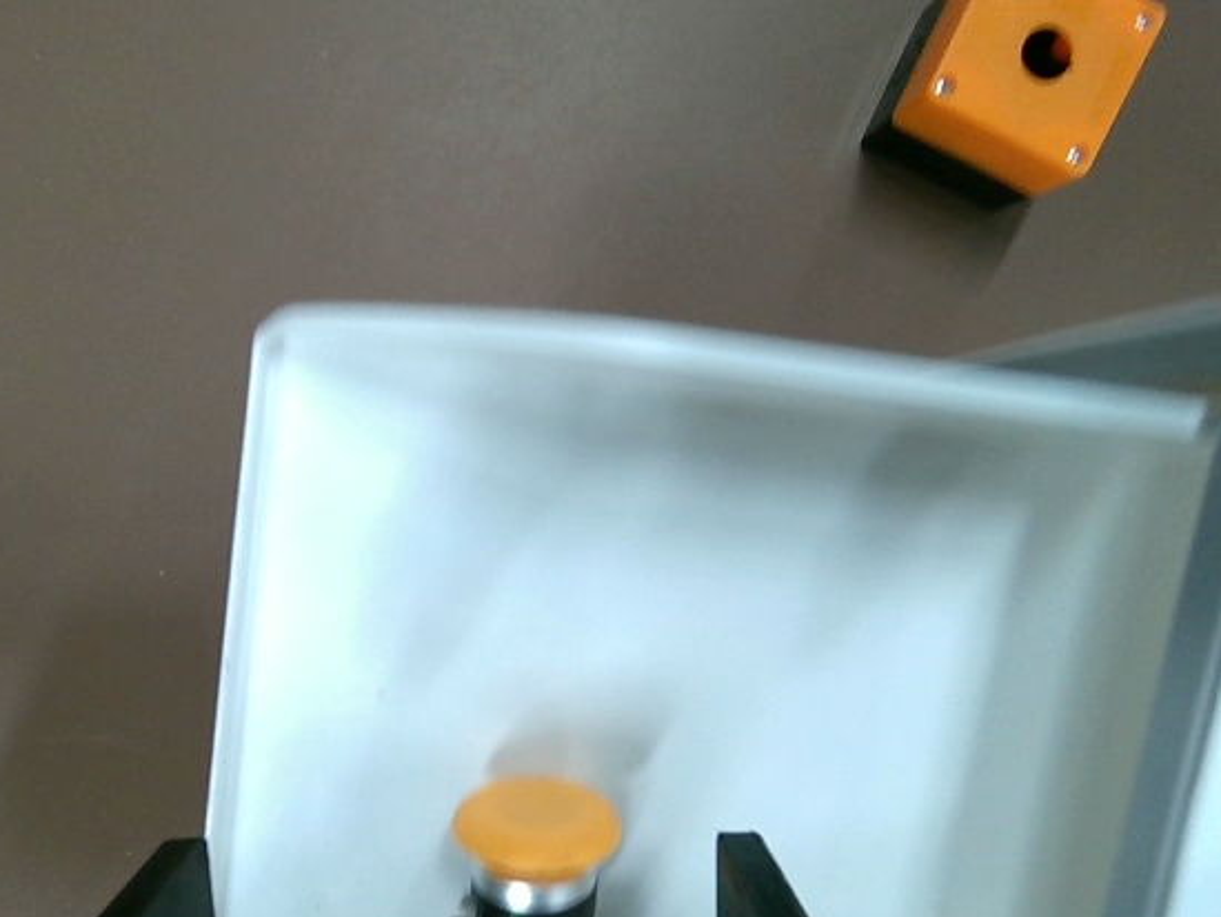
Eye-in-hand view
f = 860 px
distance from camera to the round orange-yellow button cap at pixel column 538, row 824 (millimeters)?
209

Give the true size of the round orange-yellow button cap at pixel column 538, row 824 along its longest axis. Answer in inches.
1.6

